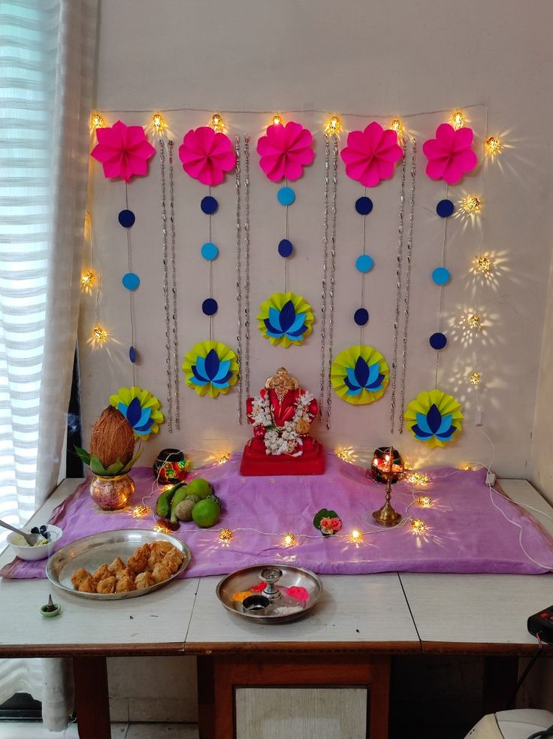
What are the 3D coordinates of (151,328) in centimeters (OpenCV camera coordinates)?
(-41, -14, 209)

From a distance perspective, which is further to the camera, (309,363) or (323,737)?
(309,363)

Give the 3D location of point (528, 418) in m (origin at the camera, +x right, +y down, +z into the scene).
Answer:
(0.84, 0.16, 2.12)

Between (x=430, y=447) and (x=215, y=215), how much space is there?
3.42 ft

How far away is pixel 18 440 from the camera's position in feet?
6.36

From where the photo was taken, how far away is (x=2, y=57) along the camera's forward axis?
1.77 metres

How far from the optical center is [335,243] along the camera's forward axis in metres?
2.03

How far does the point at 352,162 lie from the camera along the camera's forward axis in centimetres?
196

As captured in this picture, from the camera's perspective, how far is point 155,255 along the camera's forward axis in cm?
204

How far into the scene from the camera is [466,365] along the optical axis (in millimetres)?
2094

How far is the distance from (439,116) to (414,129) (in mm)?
85

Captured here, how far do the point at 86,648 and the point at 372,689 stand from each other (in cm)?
63

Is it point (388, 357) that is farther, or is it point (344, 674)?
point (388, 357)

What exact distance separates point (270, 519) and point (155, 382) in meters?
0.63

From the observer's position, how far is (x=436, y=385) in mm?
2109

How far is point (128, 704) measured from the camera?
2195mm

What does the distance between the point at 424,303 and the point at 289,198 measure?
55cm

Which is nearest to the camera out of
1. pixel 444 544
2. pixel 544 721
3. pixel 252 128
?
pixel 544 721

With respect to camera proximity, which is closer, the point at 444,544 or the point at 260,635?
the point at 260,635

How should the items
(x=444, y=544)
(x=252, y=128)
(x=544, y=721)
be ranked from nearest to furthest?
(x=544, y=721)
(x=444, y=544)
(x=252, y=128)

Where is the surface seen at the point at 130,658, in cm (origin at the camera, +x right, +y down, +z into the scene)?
(-49, 97, 215)

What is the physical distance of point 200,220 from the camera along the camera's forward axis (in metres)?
2.02

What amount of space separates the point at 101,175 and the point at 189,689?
1.73m
